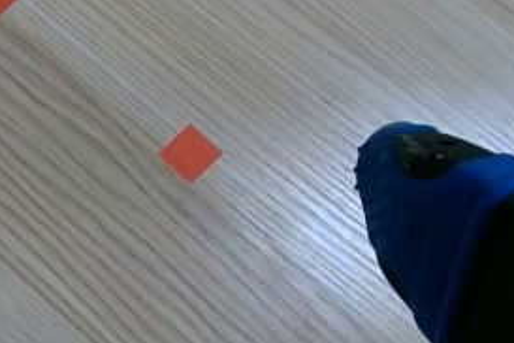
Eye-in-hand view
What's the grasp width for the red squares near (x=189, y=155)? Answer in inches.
0.8in
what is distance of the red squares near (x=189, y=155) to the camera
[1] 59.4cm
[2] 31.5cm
2
